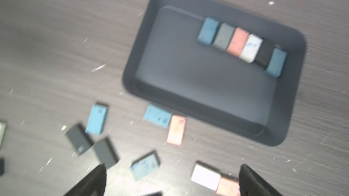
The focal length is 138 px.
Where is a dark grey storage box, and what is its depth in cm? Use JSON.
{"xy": [134, 71], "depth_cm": 25.0}
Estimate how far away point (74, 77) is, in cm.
25.6
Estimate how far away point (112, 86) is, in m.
0.255
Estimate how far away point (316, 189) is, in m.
0.239
